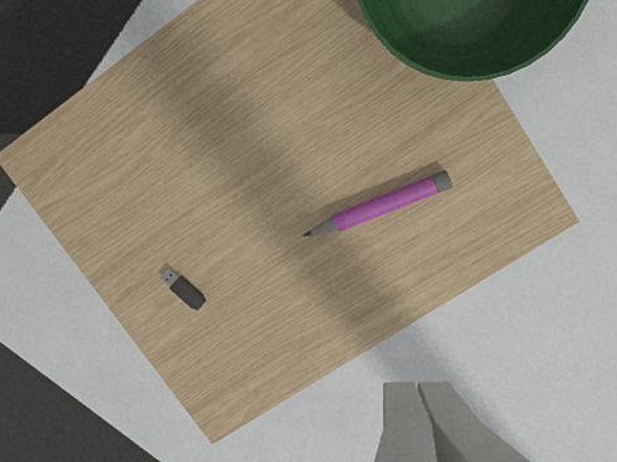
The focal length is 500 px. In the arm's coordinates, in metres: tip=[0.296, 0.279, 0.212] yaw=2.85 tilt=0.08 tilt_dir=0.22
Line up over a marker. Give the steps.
Marker: pixel (384, 203)
Where the gripper would land: (377, 219)
Offset right in the picture ≈ 0.005 m
Offset up in the picture ≈ 0.015 m
Picture right, in the arm's axes = (cos(yaw), sin(yaw)) = (cos(2.85), sin(2.85)) = (-0.958, 0.287)
Picture up, in the arm's axes = (-sin(yaw), cos(yaw)) = (-0.287, -0.958)
Move = offset right × picture right + offset up × picture up = 0.005 × (-0.958, 0.287) + 0.015 × (-0.287, -0.958) = (-0.009, -0.013) m
Target = tip + move = (0.296, 0.279) + (-0.009, -0.013) = (0.287, 0.266) m
Distance to move = √((-0.009)² + (-0.013)²) = 0.016 m
Lined up to begin with (within 0.02 m)? 0.016 < 0.02, so yes
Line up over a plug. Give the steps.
Plug: pixel (184, 289)
Where the gripper would land: (377, 219)
Offset right in the picture ≈ -0.165 m
Offset up in the picture ≈ -0.060 m
Picture right, in the arm's axes = (cos(yaw), sin(yaw)) = (cos(2.85), sin(2.85)) = (-0.958, 0.287)
Picture up, in the arm's axes = (-sin(yaw), cos(yaw)) = (-0.287, -0.958)
Move = offset right × picture right + offset up × picture up = -0.165 × (-0.958, 0.287) + (-0.060) × (-0.287, -0.958) = (0.175, 0.010) m
Target = tip + move = (0.296, 0.279) + (0.175, 0.010) = (0.471, 0.289) m
Distance to move = √(0.175² + 0.010²) = 0.175 m
Lined up to begin with (within 0.02 m)? 0.175 ≥ 0.02, so no
